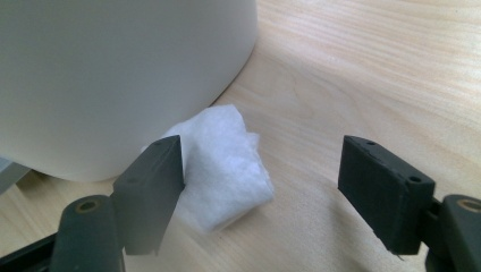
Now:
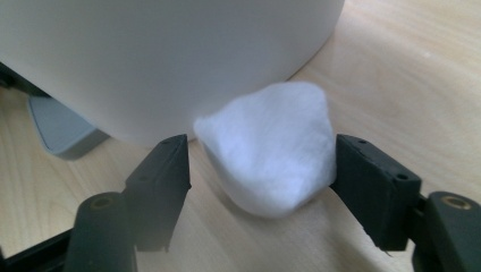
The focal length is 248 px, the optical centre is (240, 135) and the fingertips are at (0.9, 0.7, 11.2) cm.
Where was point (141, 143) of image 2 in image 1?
[90, 177]
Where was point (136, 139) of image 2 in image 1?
[84, 175]
